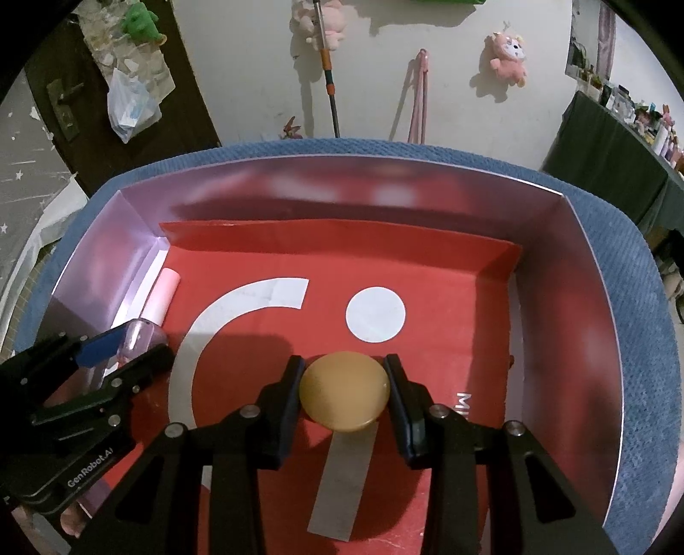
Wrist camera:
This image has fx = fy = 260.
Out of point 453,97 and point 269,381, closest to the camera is point 269,381.
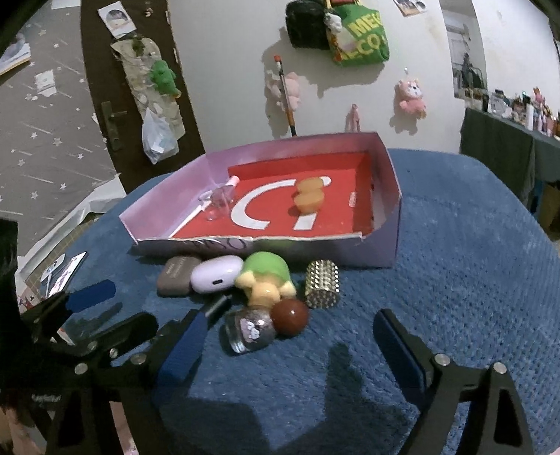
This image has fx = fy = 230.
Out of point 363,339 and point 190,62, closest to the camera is point 363,339.
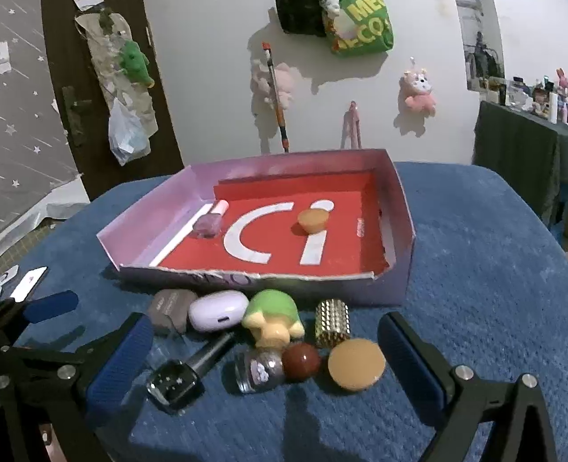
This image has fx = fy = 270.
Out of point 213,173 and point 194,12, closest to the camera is point 213,173.
